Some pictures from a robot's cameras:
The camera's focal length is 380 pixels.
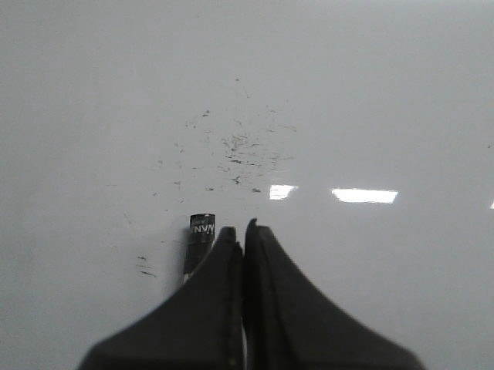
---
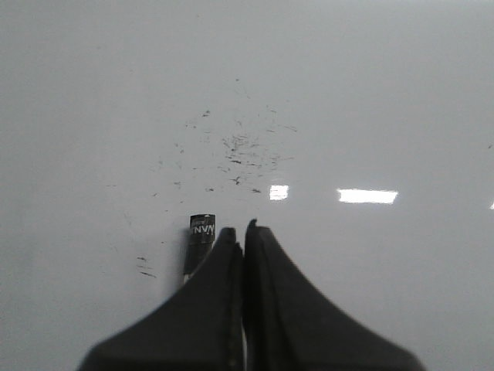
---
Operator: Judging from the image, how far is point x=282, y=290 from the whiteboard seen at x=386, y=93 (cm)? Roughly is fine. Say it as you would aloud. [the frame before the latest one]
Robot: Thirty centimetres
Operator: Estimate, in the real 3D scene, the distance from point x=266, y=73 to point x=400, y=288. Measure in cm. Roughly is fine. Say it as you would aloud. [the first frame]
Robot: Twenty-two centimetres
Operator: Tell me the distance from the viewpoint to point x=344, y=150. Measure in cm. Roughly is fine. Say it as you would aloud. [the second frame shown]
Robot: Thirty-four centimetres
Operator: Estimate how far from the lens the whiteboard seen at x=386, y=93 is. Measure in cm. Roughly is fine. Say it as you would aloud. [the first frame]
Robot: Thirty-four centimetres
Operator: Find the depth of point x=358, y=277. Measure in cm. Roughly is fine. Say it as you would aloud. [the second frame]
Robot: Thirty-two centimetres
